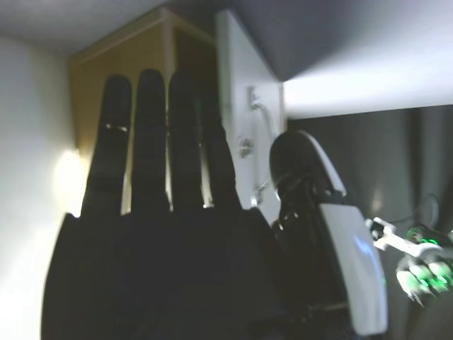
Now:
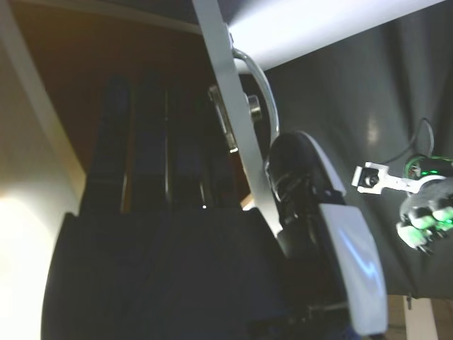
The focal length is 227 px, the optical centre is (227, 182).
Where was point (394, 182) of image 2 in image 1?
[397, 241]
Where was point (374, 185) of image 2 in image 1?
[378, 238]
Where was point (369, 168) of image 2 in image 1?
[377, 223]
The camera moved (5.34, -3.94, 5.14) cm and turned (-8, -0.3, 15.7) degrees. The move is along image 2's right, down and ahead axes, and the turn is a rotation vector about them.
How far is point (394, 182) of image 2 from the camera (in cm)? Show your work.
Same point in image 1: (397, 241)
Lens distortion: too large to triangulate
Depth ≈ 39.1 cm
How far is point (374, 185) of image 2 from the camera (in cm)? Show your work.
Same point in image 1: (378, 238)
Lens distortion: too large to triangulate
Depth ≈ 39.0 cm
